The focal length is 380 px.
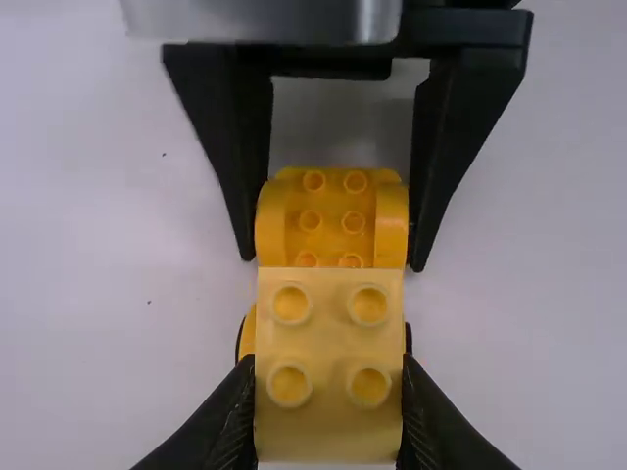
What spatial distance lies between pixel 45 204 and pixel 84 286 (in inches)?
1.92

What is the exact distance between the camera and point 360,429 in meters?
0.083

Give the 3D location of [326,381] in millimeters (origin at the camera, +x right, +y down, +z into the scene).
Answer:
(1, 31, 82)

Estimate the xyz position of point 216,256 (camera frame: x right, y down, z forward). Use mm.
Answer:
(-47, 8, 170)

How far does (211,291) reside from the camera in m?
0.167

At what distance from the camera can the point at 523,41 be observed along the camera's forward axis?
101 mm

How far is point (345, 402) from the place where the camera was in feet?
0.268

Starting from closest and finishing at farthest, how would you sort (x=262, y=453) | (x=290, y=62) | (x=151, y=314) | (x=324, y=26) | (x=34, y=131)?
(x=324, y=26) < (x=262, y=453) < (x=290, y=62) < (x=151, y=314) < (x=34, y=131)

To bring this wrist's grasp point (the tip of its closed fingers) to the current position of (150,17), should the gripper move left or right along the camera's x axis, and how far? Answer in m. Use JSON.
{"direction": "left", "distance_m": 0.030}

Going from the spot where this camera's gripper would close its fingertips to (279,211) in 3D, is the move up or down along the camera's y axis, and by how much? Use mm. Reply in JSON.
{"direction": "up", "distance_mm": 44}

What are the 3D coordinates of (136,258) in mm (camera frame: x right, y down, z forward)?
(-85, 9, 174)

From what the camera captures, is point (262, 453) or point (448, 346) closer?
point (262, 453)

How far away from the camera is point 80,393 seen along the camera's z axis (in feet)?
0.530

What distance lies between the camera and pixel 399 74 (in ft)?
0.603

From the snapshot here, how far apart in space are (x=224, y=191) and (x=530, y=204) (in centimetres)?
12.7

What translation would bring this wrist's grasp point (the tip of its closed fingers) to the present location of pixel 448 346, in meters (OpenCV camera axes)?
(0.050, 0.009, 0.058)

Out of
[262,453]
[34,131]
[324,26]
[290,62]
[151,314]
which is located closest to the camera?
[324,26]

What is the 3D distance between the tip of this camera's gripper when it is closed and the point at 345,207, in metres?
0.064

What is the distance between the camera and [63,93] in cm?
20.0

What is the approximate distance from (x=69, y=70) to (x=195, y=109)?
0.139m

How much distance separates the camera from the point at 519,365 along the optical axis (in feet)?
0.488

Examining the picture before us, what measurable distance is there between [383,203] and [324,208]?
0.072ft

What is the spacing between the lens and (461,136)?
0.377ft

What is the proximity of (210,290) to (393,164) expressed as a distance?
0.325 feet

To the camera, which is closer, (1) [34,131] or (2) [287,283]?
(2) [287,283]

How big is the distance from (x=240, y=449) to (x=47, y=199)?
173 mm

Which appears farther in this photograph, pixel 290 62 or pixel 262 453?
pixel 290 62
